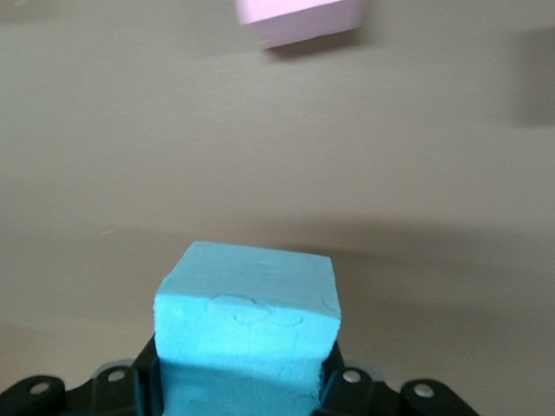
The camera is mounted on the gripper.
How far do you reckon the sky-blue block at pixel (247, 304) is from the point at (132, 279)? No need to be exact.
0.21 meters

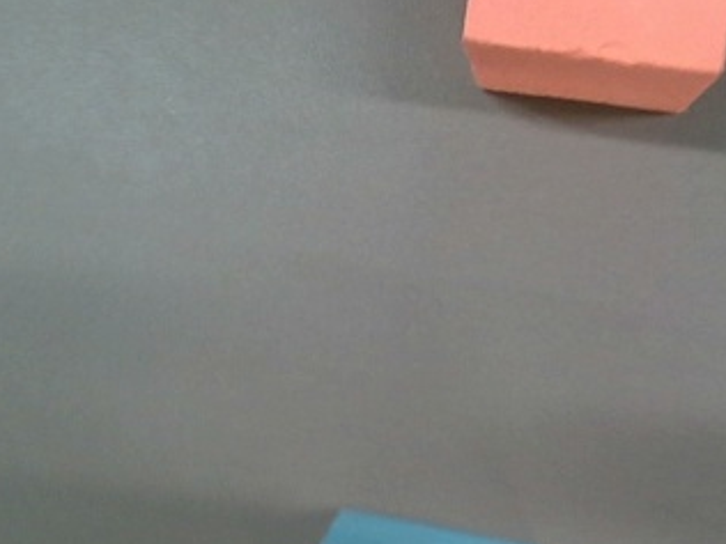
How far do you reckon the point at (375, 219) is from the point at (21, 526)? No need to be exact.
0.15 meters

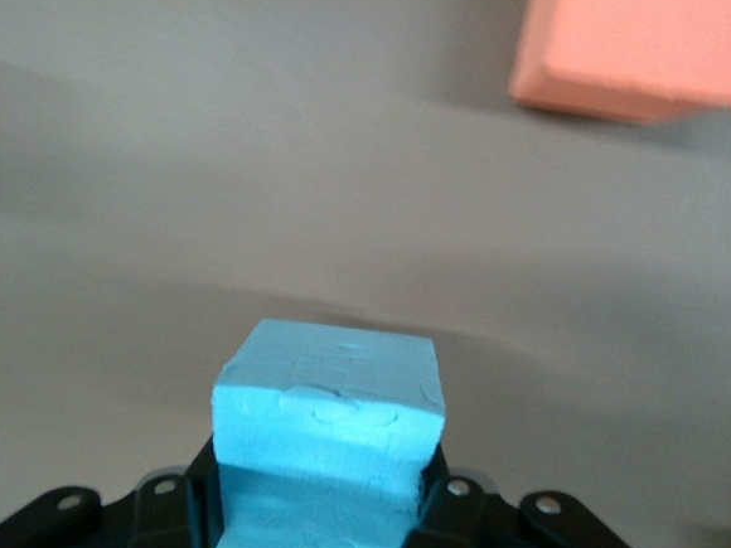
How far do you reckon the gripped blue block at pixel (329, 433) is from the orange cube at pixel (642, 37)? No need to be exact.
0.15 meters

